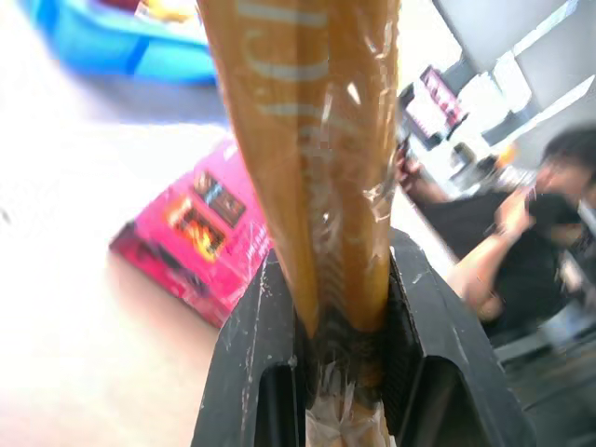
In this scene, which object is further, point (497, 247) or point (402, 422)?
point (497, 247)

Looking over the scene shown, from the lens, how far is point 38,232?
0.19 meters

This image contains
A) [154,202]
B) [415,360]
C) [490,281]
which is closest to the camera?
[415,360]

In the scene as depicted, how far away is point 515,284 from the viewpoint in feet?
2.79

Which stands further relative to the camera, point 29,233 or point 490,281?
point 490,281

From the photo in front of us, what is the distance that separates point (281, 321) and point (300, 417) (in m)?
0.02

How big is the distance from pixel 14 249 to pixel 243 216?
129 millimetres

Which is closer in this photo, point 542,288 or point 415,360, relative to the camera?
point 415,360

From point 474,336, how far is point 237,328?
38 mm

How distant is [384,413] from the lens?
0.07 m

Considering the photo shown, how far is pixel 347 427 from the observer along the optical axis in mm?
69

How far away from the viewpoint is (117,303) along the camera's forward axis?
20.0cm

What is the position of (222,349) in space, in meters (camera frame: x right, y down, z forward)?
(-0.012, 0.020, 0.059)

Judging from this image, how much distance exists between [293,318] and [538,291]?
989 millimetres

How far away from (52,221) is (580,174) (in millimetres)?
1063

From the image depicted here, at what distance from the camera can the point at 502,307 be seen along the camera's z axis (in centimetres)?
84.4

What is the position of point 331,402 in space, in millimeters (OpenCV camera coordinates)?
(6, 33, 68)

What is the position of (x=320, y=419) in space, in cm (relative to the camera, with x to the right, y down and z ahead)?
(0.4, 3.7, 7.0)

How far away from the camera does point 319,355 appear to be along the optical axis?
6.5cm

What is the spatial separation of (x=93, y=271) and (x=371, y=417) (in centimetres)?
18.3

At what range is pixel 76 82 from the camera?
0.915 feet

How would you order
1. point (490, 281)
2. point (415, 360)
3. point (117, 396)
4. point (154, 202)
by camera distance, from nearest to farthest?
point (415, 360)
point (117, 396)
point (154, 202)
point (490, 281)

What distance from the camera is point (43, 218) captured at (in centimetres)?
20.0
